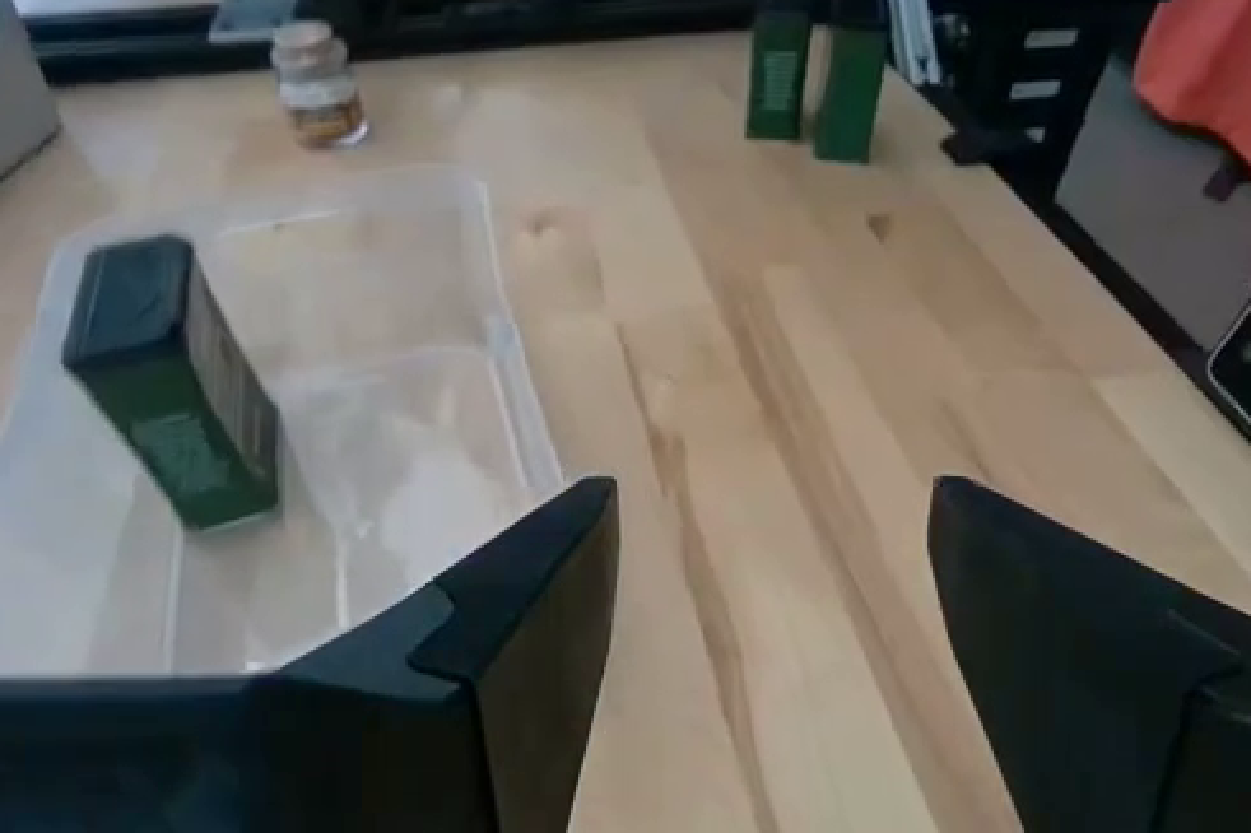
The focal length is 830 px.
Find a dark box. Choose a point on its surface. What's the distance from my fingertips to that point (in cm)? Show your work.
Where the fingertips would meet: at (771, 527), depth ≈ 11.0 cm
Dark box: at (174, 380), depth ≈ 23.8 cm
Ahead = object depth - fingertip depth = 23.8 - 11.0 = 12.8 cm
Right of the fingertips ≈ -16.1 cm
Down from the fingertips ≈ -2.0 cm
Distance = sqrt(ahead^2 + right^2 + down^2) = sqrt(12.8^2 + (-16.1)^2 + (-2.0)^2) = 20.7 cm
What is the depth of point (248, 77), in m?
0.54
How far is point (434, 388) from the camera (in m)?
0.34
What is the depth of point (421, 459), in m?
0.31
